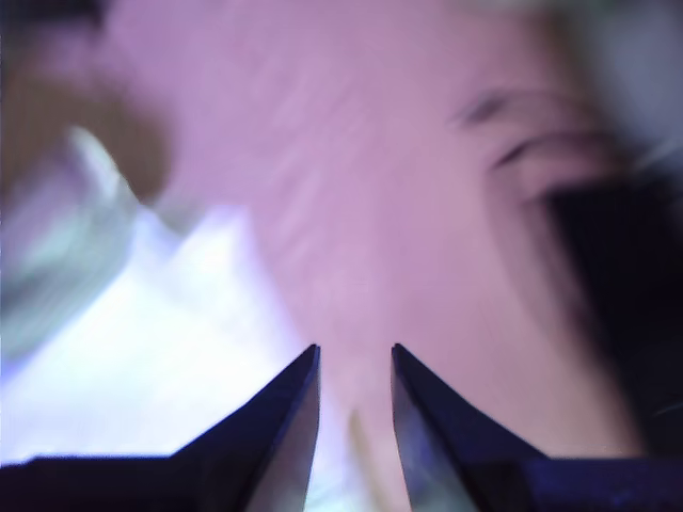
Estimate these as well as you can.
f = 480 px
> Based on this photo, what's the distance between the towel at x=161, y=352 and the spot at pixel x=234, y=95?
about 12.3 centimeters
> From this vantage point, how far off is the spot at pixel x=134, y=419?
about 16.5 centimeters
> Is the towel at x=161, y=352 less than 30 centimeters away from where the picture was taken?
yes
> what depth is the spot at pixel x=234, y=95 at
about 22.8 centimeters
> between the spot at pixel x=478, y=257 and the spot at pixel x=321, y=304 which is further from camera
the spot at pixel x=478, y=257
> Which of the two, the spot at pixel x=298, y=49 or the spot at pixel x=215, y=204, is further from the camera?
the spot at pixel x=298, y=49
